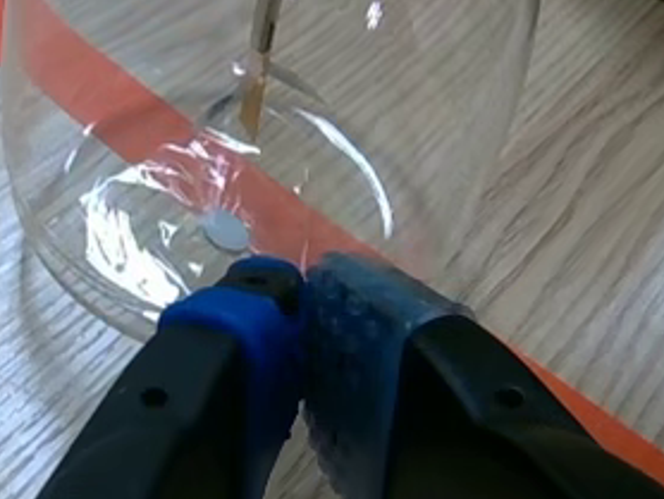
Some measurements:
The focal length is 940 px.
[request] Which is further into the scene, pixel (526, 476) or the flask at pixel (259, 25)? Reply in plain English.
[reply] In terms of distance to the camera, between pixel (526, 476) and the flask at pixel (259, 25) the larger belongs to the flask at pixel (259, 25).
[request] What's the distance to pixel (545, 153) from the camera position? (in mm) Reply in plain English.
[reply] Pixel (545, 153) is at a depth of 241mm.
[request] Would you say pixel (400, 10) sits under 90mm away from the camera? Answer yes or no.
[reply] no
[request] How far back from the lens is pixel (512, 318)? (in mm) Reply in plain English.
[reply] Seen from the camera, pixel (512, 318) lies at a depth of 206mm.
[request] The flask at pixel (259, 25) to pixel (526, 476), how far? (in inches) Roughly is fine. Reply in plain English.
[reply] distance from the flask at pixel (259, 25) to pixel (526, 476) is roughly 3in
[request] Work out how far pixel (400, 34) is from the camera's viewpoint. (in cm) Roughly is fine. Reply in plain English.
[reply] Pixel (400, 34) sits 14cm from the camera.
